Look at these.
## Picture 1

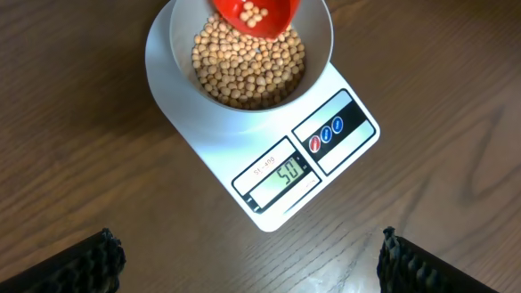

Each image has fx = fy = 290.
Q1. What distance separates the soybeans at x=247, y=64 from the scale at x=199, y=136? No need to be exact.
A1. 0.07 m

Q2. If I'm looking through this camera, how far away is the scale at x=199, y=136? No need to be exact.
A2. 0.25 m

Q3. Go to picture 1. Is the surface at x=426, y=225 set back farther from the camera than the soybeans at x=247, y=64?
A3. Yes

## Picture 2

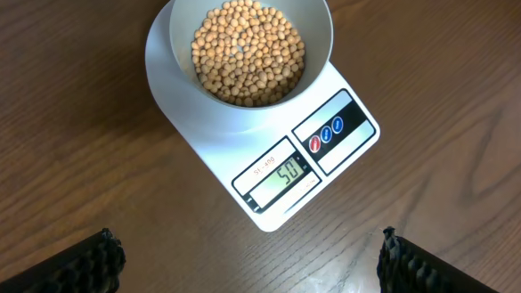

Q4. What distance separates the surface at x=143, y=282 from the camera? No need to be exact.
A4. 0.26 m

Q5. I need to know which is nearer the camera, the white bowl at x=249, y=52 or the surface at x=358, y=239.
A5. The white bowl at x=249, y=52

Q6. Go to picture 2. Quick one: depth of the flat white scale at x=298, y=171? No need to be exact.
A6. 0.27 m

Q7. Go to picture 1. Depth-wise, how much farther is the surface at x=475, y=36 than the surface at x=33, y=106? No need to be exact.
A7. 0.05 m

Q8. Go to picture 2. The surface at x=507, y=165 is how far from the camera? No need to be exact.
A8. 0.31 m

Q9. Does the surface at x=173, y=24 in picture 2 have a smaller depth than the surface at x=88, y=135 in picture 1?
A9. Yes

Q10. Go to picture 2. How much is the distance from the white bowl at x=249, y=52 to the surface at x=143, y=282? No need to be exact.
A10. 0.23 m

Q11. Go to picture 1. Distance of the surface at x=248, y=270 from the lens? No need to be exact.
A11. 0.27 m

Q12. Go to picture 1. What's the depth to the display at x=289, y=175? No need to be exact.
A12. 0.27 m

